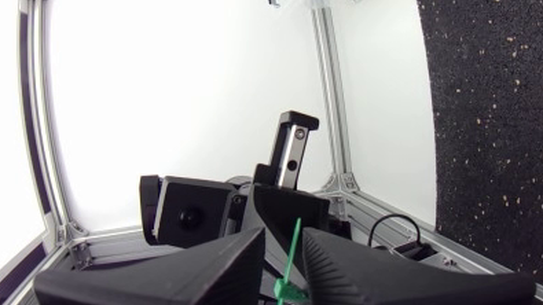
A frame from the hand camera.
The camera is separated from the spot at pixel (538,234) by 26 cm.
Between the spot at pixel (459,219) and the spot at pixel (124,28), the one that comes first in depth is the spot at pixel (459,219).
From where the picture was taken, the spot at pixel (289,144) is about 19 cm away.
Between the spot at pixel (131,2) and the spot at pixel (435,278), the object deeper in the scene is the spot at pixel (131,2).
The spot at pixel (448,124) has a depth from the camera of 40 cm.
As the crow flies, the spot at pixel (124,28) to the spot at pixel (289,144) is 68 cm.
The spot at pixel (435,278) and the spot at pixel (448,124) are 42 cm apart.
